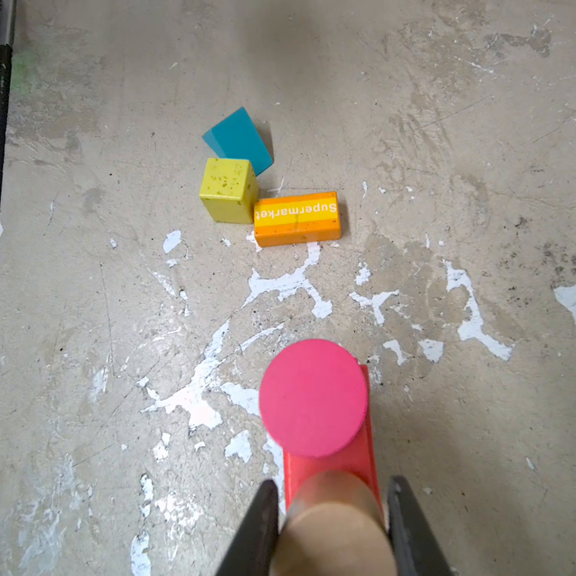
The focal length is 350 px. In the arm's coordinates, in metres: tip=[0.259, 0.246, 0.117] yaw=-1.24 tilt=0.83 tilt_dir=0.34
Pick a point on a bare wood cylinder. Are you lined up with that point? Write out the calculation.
Bare wood cylinder: pixel (333, 552)
Going straight down, the gripper lands at: (323, 501)
Offset right in the image ≈ 0.003 m
Offset up in the image ≈ -0.006 m
Image right, in the arm's axes = (cos(yaw), sin(yaw)) = (cos(-1.24), sin(-1.24)) = (0.325, -0.946)
Image up, in the arm's axes = (-sin(yaw), cos(yaw)) = (0.946, 0.325)
Move = offset right × image right + offset up × image up = 0.003 × (0.325, -0.946) + (-0.006) × (0.946, 0.325) = (-0.005, -0.005) m
New position = tip + move = (0.259, 0.246) + (-0.005, -0.005) = (0.254, 0.241) m
Distance to move = √((-0.005)² + (-0.005)²) = 0.007 m
Lined up (within 0.02 m)? 0.007 < 0.02, so yes
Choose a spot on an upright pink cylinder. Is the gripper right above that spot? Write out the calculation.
Upright pink cylinder: pixel (313, 397)
Going straight down, the gripper lands at: (323, 501)
Offset right in the image ≈ -0.002 m
Offset up in the image ≈ 0.025 m
Image right, in the arm's axes = (cos(yaw), sin(yaw)) = (cos(-1.24), sin(-1.24)) = (0.325, -0.946)
Image up, in the arm's axes = (-sin(yaw), cos(yaw)) = (0.946, 0.325)
Move = offset right × image right + offset up × image up = -0.002 × (0.325, -0.946) + 0.025 × (0.946, 0.325) = (0.023, 0.010) m
New position = tip + move = (0.259, 0.246) + (0.023, 0.010) = (0.282, 0.256) m
Distance to move = √(0.023² + 0.010²) = 0.025 m
Lined up (within 0.02 m)? 0.025 ≥ 0.02, so no
